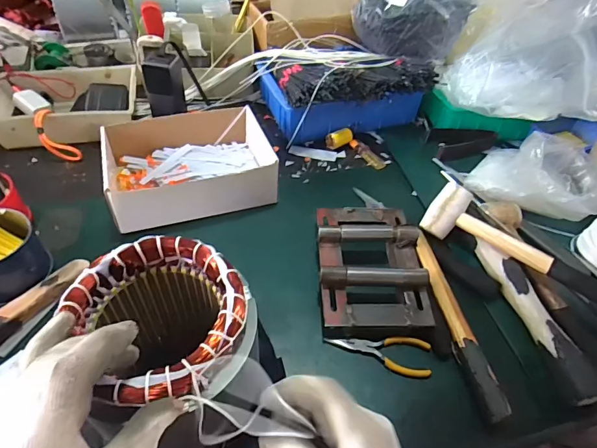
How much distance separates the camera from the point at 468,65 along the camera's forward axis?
0.755 m

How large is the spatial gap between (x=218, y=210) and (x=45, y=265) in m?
0.234

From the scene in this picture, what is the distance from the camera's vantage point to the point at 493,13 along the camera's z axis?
823 mm

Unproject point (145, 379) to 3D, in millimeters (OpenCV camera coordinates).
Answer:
(-102, 104, 268)

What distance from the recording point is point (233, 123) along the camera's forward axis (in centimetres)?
71.6

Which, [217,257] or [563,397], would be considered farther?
[563,397]

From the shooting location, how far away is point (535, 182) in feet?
2.049

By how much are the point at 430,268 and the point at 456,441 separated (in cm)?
20.4

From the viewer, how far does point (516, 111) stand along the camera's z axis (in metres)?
0.713

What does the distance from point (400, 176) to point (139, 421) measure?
1.912 ft

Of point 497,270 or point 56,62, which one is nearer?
point 497,270

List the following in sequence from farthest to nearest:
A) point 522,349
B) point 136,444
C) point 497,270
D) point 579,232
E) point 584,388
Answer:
1. point 579,232
2. point 497,270
3. point 522,349
4. point 584,388
5. point 136,444

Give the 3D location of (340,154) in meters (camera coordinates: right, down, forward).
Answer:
(0.079, -0.130, 0.754)

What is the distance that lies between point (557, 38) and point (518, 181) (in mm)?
214

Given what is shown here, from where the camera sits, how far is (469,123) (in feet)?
2.572

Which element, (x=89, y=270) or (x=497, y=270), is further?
(x=497, y=270)

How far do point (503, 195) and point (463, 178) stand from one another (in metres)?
0.074

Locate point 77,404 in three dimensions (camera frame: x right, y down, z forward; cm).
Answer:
(-12.3, 10.1, 22.3)

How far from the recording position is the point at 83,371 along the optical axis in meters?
0.224

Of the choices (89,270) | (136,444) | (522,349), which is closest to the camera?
(136,444)

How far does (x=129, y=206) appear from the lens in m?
0.554

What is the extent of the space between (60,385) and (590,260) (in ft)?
2.234

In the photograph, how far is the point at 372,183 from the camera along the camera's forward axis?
705 millimetres
